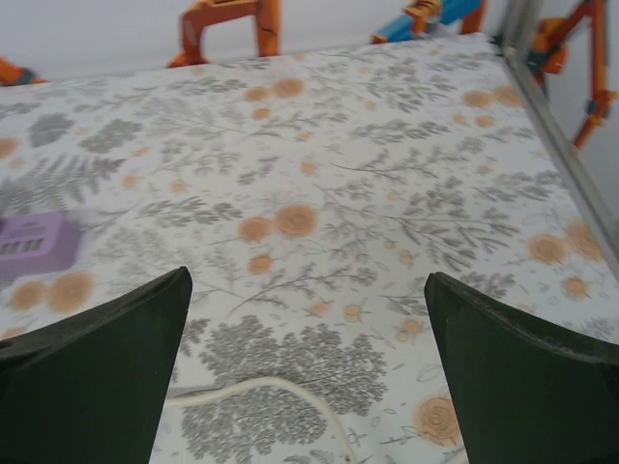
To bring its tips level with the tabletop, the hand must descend 0.164 m.
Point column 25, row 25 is 0.063 m above the tabletop.
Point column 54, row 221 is 0.030 m above the tabletop.
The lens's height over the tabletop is 0.299 m.
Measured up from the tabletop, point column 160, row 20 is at 0.049 m.
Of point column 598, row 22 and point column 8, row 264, point column 598, row 22 is higher.
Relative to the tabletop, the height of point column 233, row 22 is 0.034 m.
